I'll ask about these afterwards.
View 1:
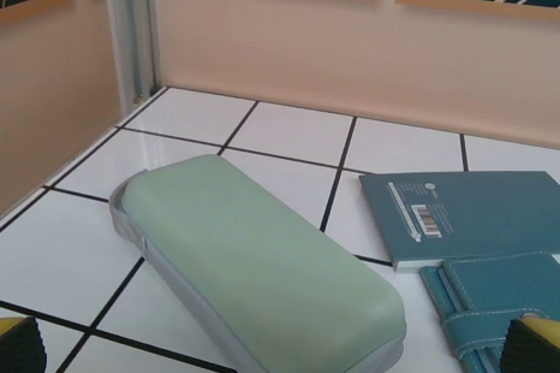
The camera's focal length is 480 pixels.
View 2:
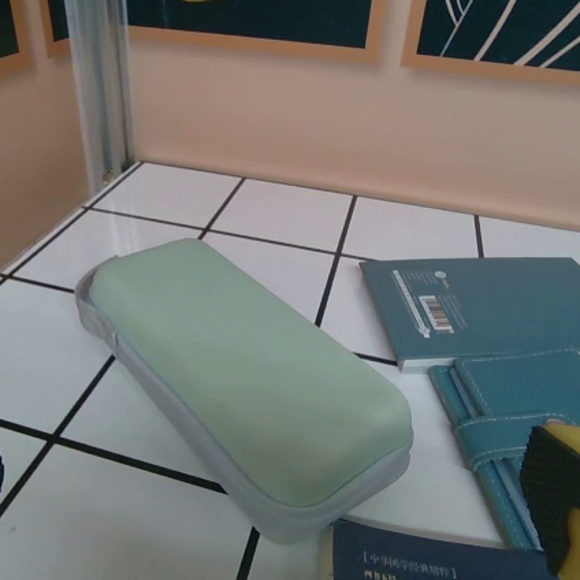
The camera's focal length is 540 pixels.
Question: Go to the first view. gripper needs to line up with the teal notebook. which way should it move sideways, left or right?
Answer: Right

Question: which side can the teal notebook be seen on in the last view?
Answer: Right

